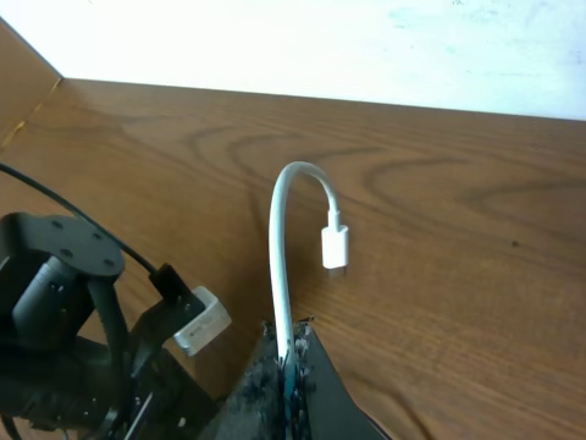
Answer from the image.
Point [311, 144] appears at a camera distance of 19 inches.
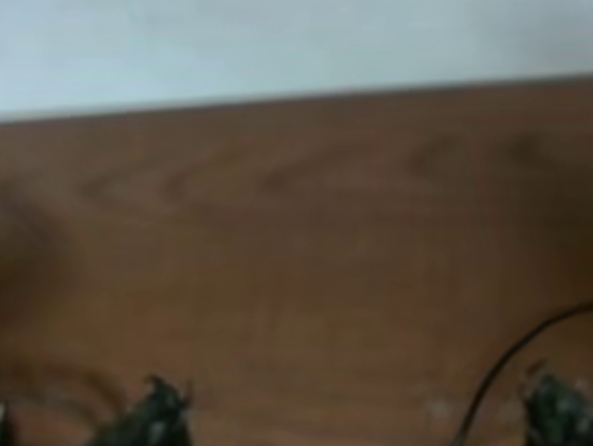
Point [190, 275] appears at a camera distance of 21 inches.
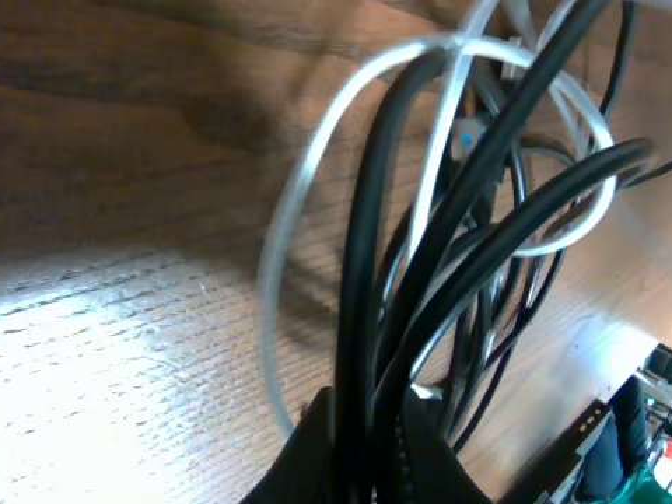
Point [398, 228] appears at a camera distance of 6 inches.
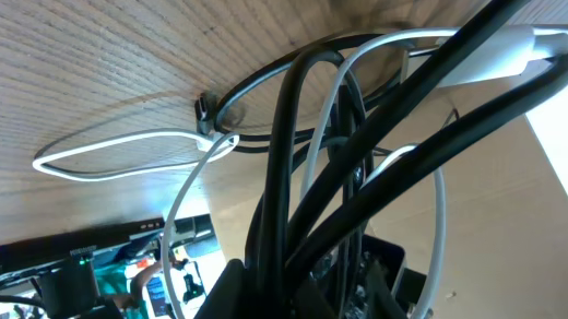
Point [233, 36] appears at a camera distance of 5 inches.
